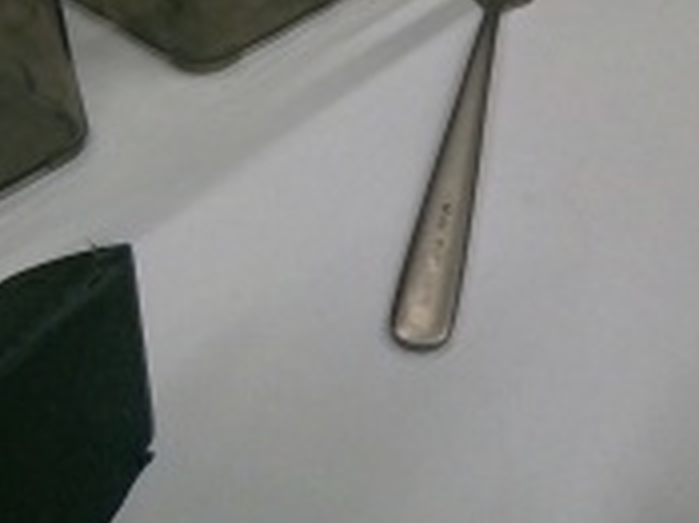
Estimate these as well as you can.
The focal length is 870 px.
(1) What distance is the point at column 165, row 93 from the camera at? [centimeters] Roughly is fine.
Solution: 23 centimeters, roughly.
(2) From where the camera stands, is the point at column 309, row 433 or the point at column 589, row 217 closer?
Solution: That's the point at column 309, row 433.
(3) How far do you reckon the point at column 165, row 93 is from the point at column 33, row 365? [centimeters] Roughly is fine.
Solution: It comes to 17 centimeters.
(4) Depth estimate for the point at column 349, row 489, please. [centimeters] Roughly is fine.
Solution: Roughly 16 centimeters from the viewpoint.
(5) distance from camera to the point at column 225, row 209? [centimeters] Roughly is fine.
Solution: I'd estimate 20 centimeters.
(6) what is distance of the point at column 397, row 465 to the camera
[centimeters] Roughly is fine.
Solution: I'd estimate 16 centimeters.
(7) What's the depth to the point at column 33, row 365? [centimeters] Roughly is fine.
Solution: Depth: 7 centimeters.
